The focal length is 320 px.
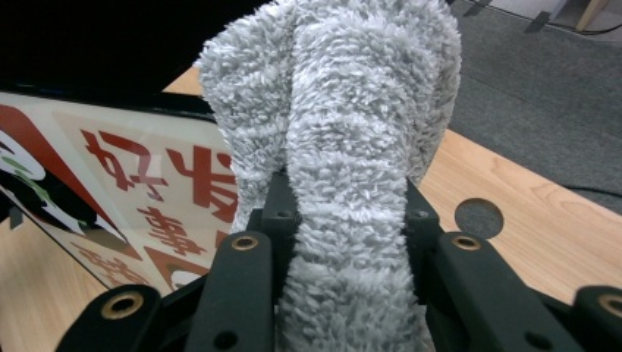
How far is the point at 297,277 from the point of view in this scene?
0.247ft

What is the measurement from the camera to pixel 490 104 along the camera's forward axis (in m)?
1.143

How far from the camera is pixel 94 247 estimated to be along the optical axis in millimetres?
277

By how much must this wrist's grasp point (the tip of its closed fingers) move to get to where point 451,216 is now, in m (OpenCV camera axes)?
(0.151, 0.036, 0.246)

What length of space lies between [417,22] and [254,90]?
0.150ft

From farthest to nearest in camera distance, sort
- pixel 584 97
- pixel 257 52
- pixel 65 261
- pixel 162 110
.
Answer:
pixel 584 97 > pixel 65 261 > pixel 162 110 > pixel 257 52

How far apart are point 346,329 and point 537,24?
1636mm

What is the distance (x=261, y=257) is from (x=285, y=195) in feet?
0.073

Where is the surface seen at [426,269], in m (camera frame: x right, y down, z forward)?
(0.029, 0.023, 0.078)

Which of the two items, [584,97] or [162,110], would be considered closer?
[162,110]

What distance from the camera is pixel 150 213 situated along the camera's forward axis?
7.39 inches

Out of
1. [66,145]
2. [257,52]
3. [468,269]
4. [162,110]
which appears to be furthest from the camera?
[66,145]

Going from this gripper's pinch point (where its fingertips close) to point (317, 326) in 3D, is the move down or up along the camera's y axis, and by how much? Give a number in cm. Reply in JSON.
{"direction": "down", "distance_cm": 2.6}

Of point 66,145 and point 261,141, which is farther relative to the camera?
point 66,145

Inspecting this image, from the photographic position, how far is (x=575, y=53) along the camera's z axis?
1.160 meters

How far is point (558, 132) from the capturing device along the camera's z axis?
40.66 inches

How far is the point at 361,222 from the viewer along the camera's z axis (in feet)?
0.251

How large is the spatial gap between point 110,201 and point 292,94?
0.552 feet

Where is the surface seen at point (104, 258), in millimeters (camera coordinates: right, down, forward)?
(-187, 75, 289)

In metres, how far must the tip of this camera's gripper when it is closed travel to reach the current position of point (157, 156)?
0.087

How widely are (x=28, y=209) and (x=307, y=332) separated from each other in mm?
303

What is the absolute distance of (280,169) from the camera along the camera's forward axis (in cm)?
9.6

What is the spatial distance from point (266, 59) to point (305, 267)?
0.182 ft

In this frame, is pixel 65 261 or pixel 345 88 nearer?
pixel 345 88

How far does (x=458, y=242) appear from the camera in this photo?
0.237 ft

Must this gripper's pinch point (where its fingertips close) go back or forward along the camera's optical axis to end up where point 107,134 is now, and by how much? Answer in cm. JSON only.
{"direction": "forward", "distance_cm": 3.6}

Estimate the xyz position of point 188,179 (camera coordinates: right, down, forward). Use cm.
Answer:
(-5.7, 0.1, 14.9)
